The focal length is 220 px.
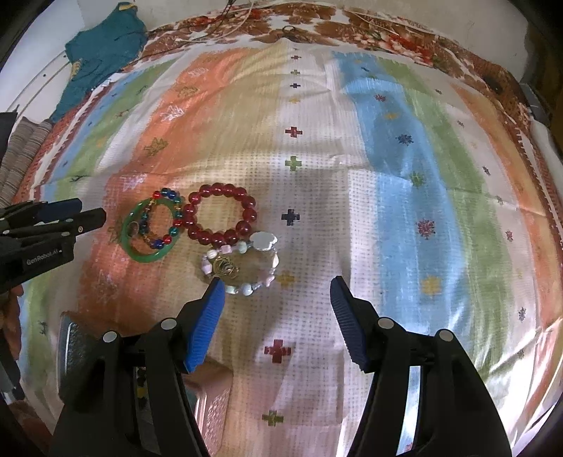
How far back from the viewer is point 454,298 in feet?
0.517

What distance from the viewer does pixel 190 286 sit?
0.574 feet

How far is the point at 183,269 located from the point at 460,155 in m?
0.396

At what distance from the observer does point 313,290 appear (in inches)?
6.57

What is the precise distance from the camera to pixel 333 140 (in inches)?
9.01

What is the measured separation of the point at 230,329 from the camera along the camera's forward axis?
0.160 m

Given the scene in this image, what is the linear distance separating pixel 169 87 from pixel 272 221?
35.0 centimetres

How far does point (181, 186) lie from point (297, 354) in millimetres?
197

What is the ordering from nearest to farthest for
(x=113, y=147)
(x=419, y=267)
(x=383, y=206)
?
(x=419, y=267) < (x=383, y=206) < (x=113, y=147)

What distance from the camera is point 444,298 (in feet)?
0.521

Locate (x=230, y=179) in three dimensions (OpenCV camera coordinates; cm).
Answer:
(-5.2, -5.2, 21.2)

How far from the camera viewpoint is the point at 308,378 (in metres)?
0.136

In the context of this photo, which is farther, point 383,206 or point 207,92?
point 207,92

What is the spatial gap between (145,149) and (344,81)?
33.2 centimetres

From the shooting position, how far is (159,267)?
0.182 meters

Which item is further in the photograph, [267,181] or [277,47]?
[277,47]

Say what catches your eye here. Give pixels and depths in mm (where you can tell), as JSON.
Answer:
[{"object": "multicoloured bead bracelet", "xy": [168, 197]}, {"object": "red bead bracelet", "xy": [220, 218]}, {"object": "gold charm", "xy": [223, 267], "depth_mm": 180}, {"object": "striped cloth", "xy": [387, 176], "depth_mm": 205}, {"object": "green bangle", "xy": [129, 248]}, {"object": "metal box", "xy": [76, 352]}]

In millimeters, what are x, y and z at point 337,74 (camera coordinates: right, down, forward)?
(100, -276, 302)
